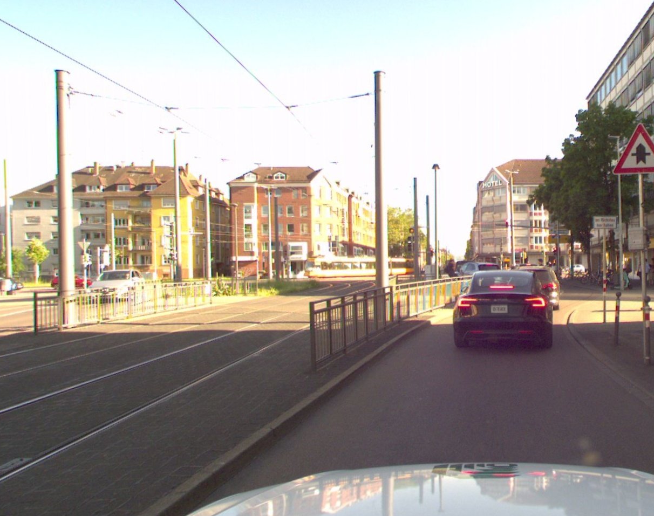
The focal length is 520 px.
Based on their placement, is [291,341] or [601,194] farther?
[601,194]

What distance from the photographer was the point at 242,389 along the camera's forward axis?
262 inches

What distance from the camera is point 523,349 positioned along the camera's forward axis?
8.78m

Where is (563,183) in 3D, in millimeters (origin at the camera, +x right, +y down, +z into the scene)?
(15233, -4836, 31291)

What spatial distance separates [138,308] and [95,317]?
77.8 inches

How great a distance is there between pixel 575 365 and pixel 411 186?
2341 cm

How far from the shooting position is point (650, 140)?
677cm

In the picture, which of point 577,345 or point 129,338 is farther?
point 129,338

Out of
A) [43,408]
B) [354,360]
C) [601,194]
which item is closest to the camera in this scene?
[43,408]

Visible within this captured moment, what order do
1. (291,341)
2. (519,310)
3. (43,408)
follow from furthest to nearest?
(291,341)
(519,310)
(43,408)

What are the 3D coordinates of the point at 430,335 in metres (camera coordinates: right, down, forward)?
(2.30, 1.67, 11.27)

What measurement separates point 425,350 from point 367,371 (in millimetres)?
1930

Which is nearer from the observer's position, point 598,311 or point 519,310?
point 519,310

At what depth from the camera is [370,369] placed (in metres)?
7.82

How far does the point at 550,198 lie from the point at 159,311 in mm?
29641

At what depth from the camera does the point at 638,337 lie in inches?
354

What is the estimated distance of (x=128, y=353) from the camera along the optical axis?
33.5 ft

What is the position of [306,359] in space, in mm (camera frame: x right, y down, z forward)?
(-232, 1560, 8458)

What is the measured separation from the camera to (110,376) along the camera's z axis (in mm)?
8243

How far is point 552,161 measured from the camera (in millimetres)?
43793

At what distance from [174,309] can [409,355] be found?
44.6 feet

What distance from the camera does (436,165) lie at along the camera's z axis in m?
16.6

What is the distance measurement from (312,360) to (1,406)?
3450mm
